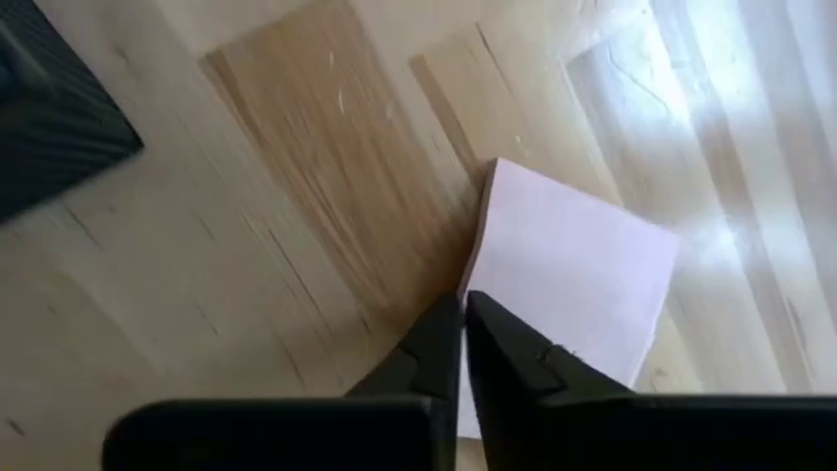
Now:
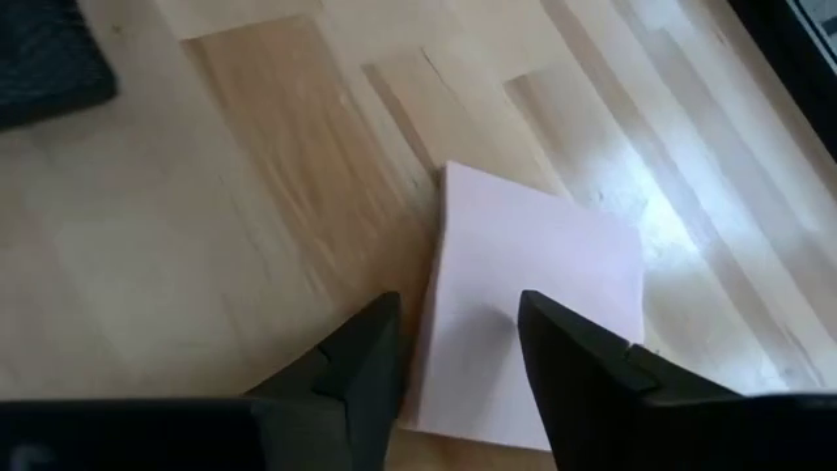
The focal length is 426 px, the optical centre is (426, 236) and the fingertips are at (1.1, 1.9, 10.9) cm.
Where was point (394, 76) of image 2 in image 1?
[444, 71]
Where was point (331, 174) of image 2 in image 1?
[379, 206]
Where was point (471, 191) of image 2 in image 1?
[516, 196]
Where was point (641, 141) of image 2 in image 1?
[709, 138]
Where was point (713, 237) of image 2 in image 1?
[756, 245]
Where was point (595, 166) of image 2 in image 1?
[652, 164]
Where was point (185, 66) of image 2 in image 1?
[207, 93]
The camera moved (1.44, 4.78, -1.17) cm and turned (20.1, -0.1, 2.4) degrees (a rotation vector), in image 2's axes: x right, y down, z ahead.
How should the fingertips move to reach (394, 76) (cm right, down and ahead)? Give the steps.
In image 1: (444, 71)
Lens distortion: small
Corrected for the turn = (444, 71) rotated by (-20.1, 0.1, -2.4) degrees = (440, 227)
Disparity in y = 227 - 76 = 151 px
Pixels from centre = 227 - 236 = -9 px
Depth = (focal length · move down - pixels from centre · move ahead) / disparity = (426 · 4.78 - (-9) · (-1.17)) / 151 = (2036.28 - 10.53) / 151 = 2025.75 / 151 = 13.4 cm
Right of the camera = (x - centre x) · depth / focal length = (394 - 426) · 13.4 / 426 = -1.0 cm
Down from the camera = (y - centre y) · depth / focal length = (76 - 236) · 13.4 / 426 = -5.0 cm
Offset = (right, down, depth) - fingertips = (-1.0, -5.0, 13.4) - (1.1, 1.9, 10.9) = (-2.1, -6.9, 2.5) cm
Between the fingers? no
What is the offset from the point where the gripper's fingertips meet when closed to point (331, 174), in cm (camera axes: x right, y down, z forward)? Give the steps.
In image 1: (379, 206)
Lens distortion: small
Corrected for the turn = (379, 206) rotated by (-20.1, 0.1, -2.4) degrees = (380, 361)
Disparity in y = 361 - 174 = 187 px
Pixels from centre = 361 - 236 = 125 px
Depth = (focal length · move down - pixels from centre · move ahead) / disparity = (426 · 4.78 - 125 · (-1.17)) / 187 = (2036.28 - (-146.25)) / 187 = 2182.53 / 187 = 11.7 cm
Right of the camera = (x - centre x) · depth / focal length = (331 - 426) · 11.7 / 426 = -2.6 cm
Down from the camera = (y - centre y) · depth / focal length = (174 - 236) · 11.7 / 426 = -1.7 cm
Offset = (right, down, depth) - fingertips = (-2.6, -1.7, 11.7) - (1.1, 1.9, 10.9) = (-3.7, -3.6, 0.8) cm
Between the fingers? no
